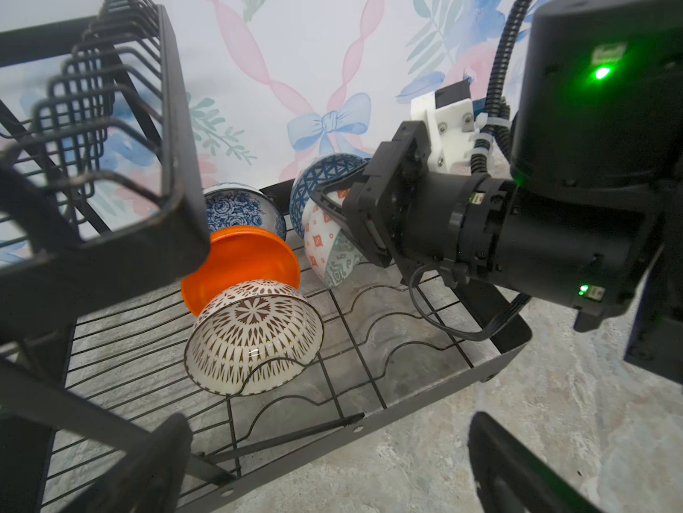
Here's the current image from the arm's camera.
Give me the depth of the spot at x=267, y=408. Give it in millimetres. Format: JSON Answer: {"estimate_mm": 244}
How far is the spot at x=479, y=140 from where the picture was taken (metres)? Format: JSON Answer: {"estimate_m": 0.213}
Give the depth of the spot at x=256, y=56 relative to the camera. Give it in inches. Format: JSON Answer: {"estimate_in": 14.8}
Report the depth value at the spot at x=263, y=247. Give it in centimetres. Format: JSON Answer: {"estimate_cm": 28.4}
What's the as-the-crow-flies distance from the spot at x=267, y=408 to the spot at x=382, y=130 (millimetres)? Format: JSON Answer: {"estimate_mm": 449}
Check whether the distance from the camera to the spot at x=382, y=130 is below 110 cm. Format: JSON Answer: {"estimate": true}
